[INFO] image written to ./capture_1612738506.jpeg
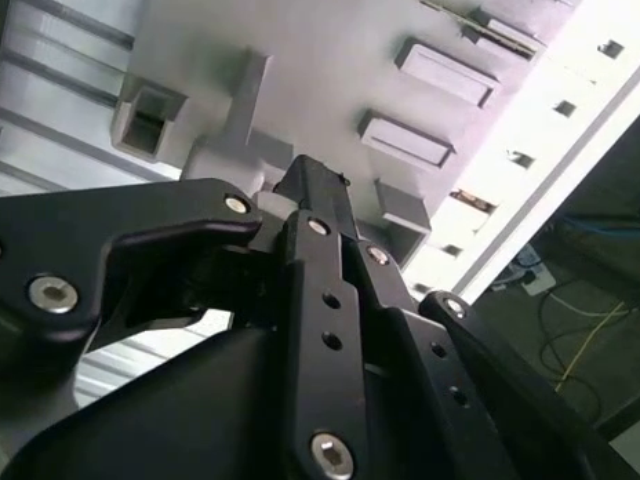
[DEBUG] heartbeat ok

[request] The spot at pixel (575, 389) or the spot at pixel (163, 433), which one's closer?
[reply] The spot at pixel (163, 433)
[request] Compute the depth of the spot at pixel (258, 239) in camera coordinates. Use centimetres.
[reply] 12.0 cm
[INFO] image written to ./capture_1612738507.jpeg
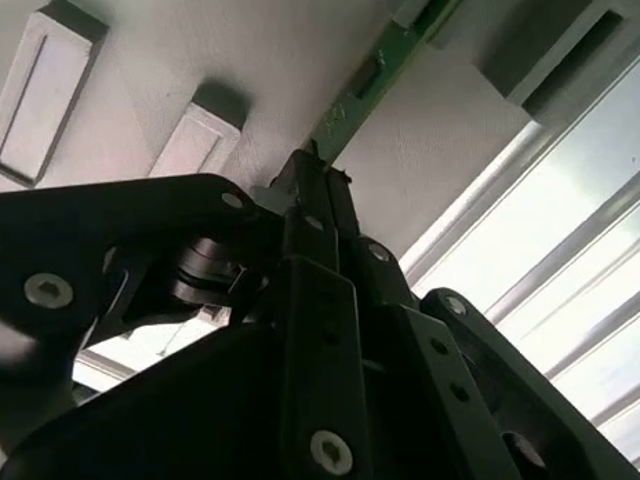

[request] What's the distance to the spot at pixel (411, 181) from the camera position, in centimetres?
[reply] 18.0 cm
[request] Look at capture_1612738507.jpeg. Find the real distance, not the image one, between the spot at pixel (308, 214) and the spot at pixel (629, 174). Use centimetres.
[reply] 12.2 cm
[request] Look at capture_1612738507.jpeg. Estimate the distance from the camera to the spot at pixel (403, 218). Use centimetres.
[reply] 18.8 cm
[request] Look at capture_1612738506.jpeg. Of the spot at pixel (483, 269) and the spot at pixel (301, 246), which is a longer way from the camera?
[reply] The spot at pixel (483, 269)
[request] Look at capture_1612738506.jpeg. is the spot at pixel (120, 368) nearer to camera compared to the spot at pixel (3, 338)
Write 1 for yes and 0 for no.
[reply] 0
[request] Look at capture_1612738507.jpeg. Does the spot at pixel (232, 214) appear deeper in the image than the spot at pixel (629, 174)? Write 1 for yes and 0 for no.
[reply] 0
